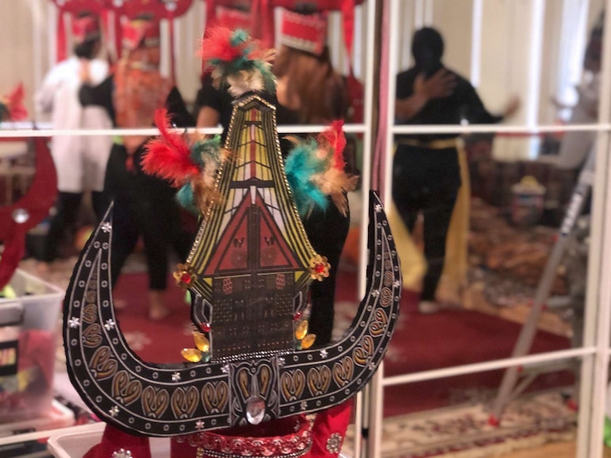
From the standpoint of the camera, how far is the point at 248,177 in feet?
3.36

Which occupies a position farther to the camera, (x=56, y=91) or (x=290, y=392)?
(x=56, y=91)

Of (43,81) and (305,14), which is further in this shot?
(43,81)

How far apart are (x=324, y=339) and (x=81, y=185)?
205cm

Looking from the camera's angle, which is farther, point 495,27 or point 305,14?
point 495,27

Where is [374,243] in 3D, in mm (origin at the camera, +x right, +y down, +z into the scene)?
(103, 21, 1121)

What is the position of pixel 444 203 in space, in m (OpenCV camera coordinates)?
(0.43, -0.08, 2.34)

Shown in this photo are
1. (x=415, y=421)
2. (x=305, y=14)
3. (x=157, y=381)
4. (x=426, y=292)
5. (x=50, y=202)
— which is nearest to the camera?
(x=157, y=381)

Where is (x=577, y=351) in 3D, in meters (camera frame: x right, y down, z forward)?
(0.70, 0.31, 1.93)

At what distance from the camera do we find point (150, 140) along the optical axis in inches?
41.0

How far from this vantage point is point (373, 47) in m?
1.55

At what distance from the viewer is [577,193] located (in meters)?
2.17

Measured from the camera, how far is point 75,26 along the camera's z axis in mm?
3103

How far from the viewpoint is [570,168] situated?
2.67 m

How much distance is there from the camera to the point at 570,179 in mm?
2763

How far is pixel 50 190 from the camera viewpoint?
159 cm

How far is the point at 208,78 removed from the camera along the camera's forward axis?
4.43 ft

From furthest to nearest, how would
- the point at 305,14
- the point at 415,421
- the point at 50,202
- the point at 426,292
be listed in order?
1. the point at 426,292
2. the point at 415,421
3. the point at 305,14
4. the point at 50,202

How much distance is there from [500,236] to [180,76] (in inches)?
64.6

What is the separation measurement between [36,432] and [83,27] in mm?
1959

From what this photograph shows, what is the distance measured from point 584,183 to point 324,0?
2.90 ft

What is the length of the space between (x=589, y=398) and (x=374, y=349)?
1.10 m

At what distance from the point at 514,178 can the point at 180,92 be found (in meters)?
2.01
